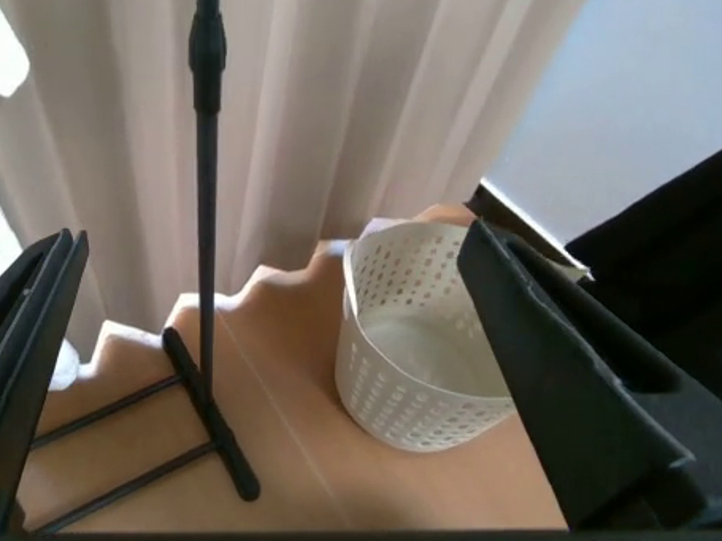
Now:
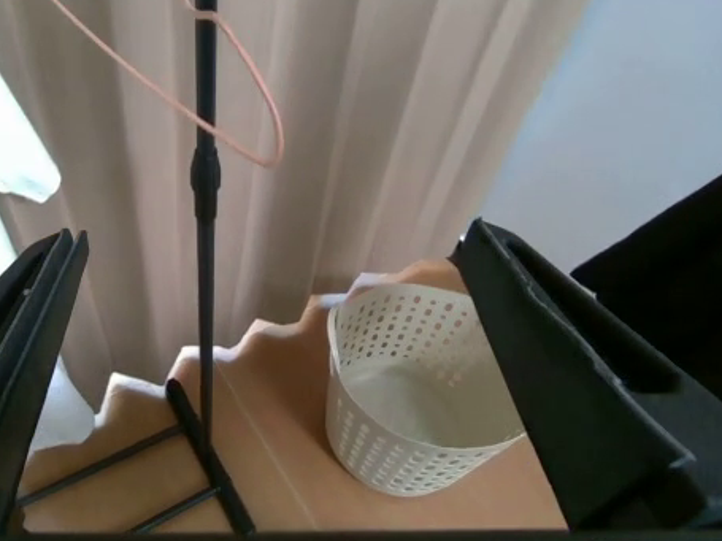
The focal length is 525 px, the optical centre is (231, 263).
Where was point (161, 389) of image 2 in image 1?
[157, 338]
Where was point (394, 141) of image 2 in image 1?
[419, 59]
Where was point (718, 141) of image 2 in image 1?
out of view
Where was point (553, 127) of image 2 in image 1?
[595, 49]
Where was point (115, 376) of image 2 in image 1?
[107, 325]
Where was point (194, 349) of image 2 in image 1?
[193, 297]
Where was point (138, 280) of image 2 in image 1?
[130, 211]
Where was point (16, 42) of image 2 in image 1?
out of view
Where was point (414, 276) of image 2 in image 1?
[431, 220]
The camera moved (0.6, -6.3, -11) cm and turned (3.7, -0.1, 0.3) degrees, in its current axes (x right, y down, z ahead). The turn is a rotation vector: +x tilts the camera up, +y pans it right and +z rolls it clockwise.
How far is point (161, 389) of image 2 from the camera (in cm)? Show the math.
Same point in image 1: (157, 338)
Lens distortion: small
With the camera's turn undone = (157, 338) rotated by (-3.7, 0.1, -0.3) degrees = (158, 373)
Shift in y = 373 - 389 = -16 px
Pixels from centre = 373 - 263 = 110 px
Depth = (focal length · move down - pixels from centre · move ahead) / shift = (525 · (-6.3) - 110 · (-11)) / (-16) = (-3307.5 - (-1210)) / (-16) = -2097.5 / (-16) = 131.1 cm
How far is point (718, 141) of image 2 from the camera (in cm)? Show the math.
Same point in image 1: out of view, so can't triangulate
Depth ≈ 95.9 cm
